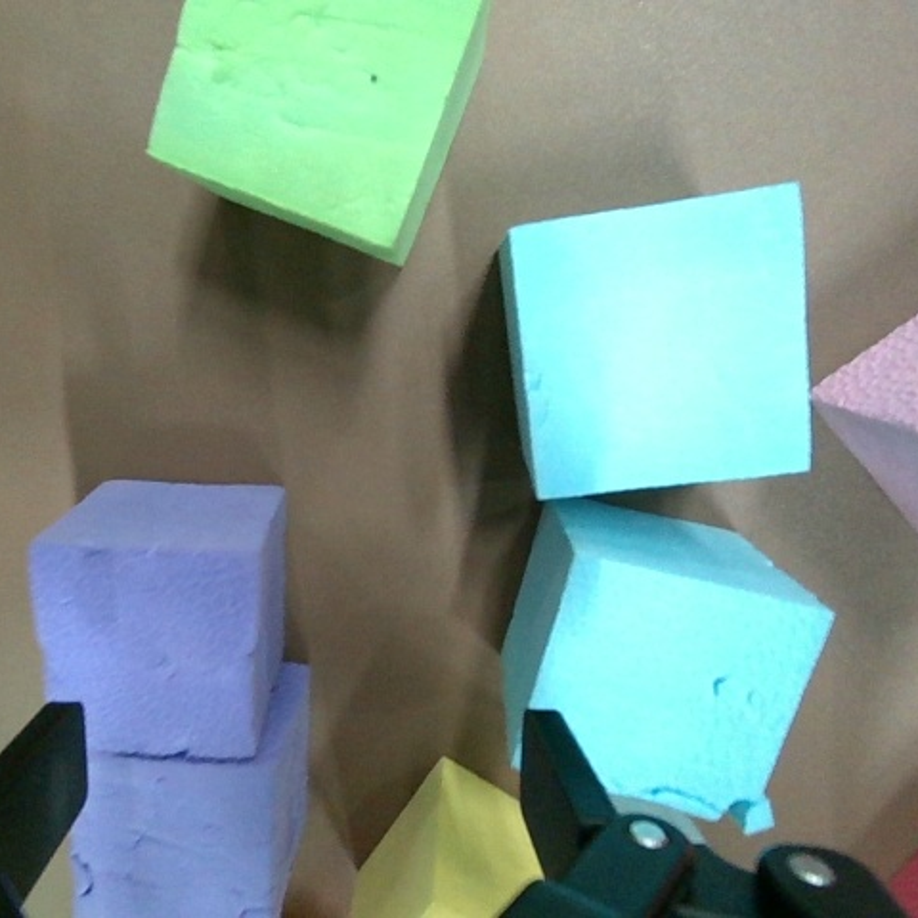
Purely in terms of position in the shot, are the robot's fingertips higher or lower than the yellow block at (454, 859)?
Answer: Higher
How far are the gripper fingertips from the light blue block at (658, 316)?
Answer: About 12.1 cm
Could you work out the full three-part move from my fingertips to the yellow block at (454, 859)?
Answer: 3.9 cm to the right, 5.4 cm down, 4.2 cm forward
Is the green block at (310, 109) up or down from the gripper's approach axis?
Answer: Up
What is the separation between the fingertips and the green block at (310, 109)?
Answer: About 13.9 cm
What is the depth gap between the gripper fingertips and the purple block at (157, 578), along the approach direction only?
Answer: About 2.3 cm
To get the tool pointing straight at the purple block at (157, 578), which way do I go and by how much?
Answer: 3.8 cm to the left, 3.3 cm up
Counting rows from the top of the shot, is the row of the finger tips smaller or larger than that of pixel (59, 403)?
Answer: Larger
